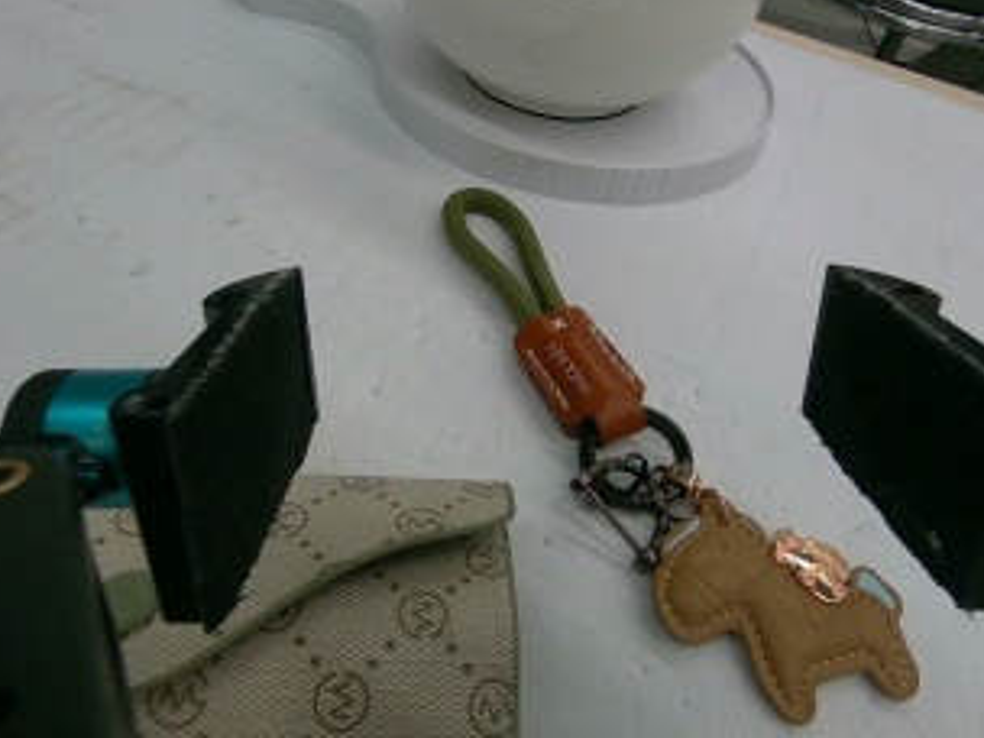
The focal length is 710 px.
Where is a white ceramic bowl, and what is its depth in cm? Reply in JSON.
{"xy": [577, 37], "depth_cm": 21.2}
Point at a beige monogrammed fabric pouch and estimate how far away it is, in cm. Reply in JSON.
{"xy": [364, 645], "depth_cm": 11.2}
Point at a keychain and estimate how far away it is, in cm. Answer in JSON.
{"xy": [765, 587], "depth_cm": 14.7}
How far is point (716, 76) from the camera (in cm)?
30.1
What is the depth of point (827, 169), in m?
0.284
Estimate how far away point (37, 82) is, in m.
0.257
